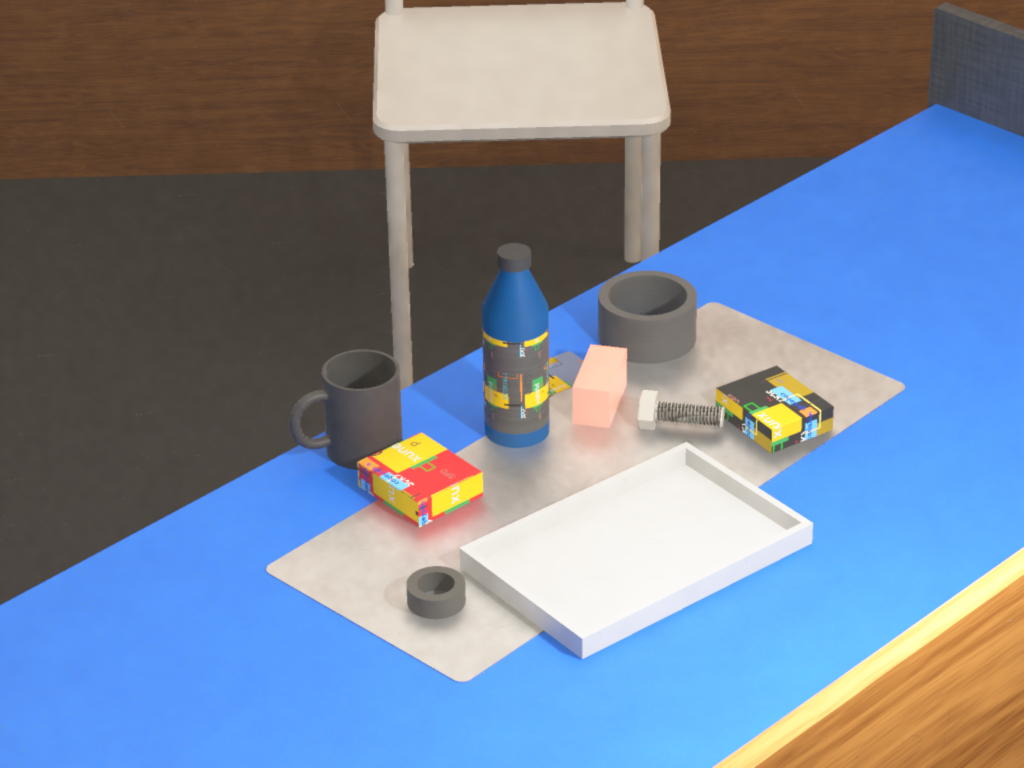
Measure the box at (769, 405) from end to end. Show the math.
True size ≈ 9.2 cm
Edges: (736, 380), (812, 437)
Apparent size = sqrt((812 - 736)^2 + (437 - 380)^2) = 95 px
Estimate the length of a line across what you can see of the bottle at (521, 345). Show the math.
True size ≈ 5.8 cm
Edges: (483, 345), (548, 345)
Apparent size = 548 - 483 = 65 px
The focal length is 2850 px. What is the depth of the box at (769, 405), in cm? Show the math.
Depth = focal length * true size / apparent size = 2850 * 9.2 / 95 = 276.0 cm
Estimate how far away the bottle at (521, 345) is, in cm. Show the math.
Depth = focal length * true size / apparent size = 2850 * 5.8 / 65 = 254.3 cm
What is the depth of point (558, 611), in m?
2.385
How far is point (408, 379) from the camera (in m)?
4.413
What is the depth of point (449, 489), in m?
2.502
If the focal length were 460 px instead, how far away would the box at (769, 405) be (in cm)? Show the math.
Depth = focal length * true size / apparent size = 460 * 9.2 / 95 = 44.5 cm
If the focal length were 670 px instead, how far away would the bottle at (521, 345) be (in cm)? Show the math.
Depth = focal length * true size / apparent size = 670 * 5.8 / 65 = 59.8 cm
